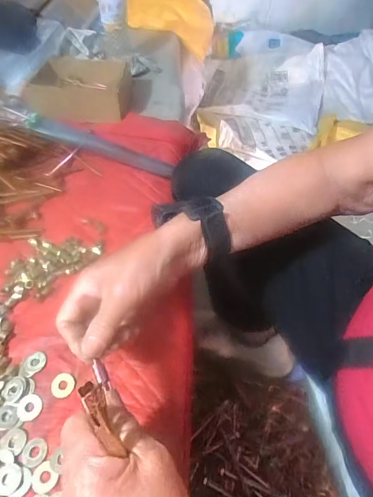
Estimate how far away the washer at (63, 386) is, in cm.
36.1
